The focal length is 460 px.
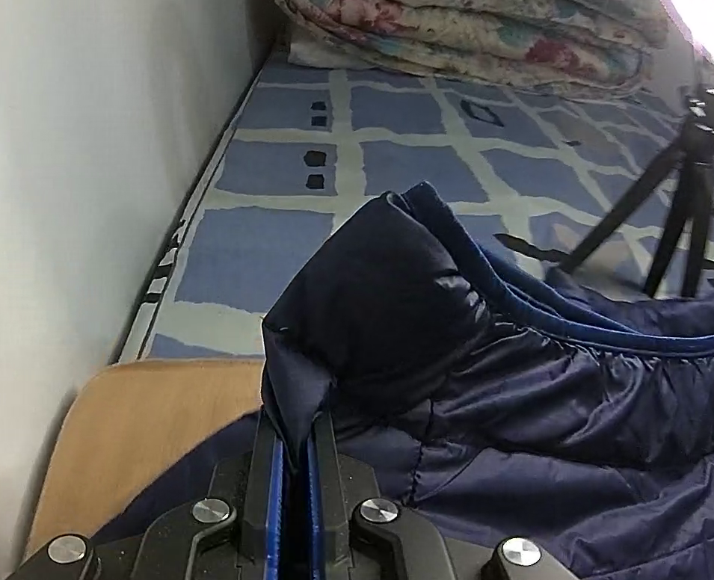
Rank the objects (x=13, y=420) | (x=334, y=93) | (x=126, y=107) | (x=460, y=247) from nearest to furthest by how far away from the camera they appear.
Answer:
(x=460, y=247) < (x=13, y=420) < (x=126, y=107) < (x=334, y=93)

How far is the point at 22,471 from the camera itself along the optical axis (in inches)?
6.90

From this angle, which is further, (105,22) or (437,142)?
(437,142)

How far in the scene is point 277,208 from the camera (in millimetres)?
408

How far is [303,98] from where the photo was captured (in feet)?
2.039

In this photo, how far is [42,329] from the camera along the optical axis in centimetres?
20.4

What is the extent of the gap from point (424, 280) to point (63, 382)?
8.56 inches

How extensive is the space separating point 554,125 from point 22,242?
705 mm

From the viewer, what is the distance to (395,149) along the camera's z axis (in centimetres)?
50.9

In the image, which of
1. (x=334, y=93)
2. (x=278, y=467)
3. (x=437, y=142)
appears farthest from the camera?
(x=334, y=93)

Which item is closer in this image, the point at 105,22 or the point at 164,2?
the point at 105,22

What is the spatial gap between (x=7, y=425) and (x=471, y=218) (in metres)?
0.387

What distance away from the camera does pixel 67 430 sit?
0.199 m

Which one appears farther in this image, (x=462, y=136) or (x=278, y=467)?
(x=462, y=136)

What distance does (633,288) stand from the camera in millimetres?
361

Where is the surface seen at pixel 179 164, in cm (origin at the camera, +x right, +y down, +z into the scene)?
(-16.9, -12.3, 41.0)

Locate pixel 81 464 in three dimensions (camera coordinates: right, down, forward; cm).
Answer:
(-13.5, 8.8, 18.7)

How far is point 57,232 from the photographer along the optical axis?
215mm

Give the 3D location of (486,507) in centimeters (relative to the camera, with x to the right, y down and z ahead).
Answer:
(4.9, 7.7, 14.7)

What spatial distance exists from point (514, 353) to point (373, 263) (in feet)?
0.277

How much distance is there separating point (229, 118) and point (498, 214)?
15.15 inches

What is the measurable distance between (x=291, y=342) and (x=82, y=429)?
6.19 inches

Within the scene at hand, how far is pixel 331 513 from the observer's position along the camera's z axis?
74mm
